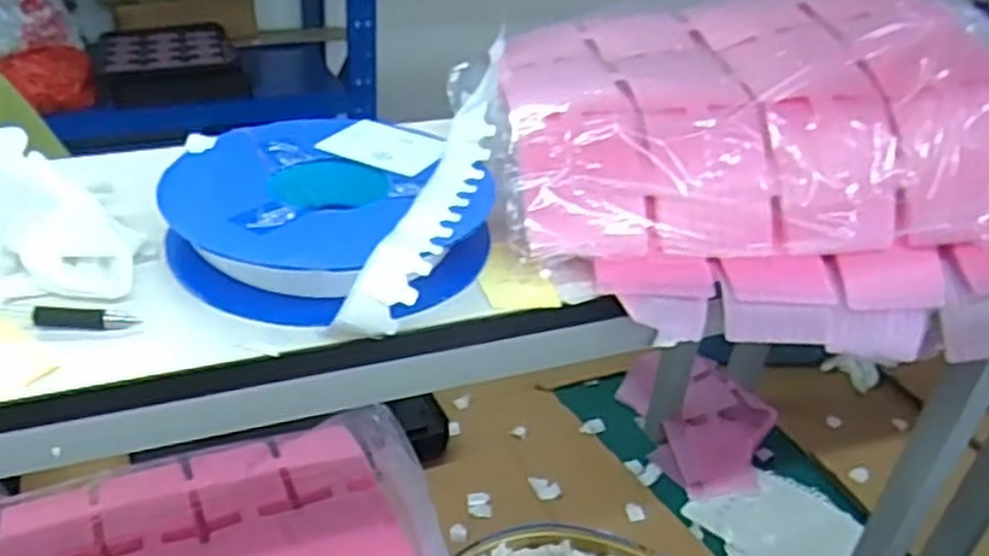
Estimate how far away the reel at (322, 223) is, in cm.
52.9
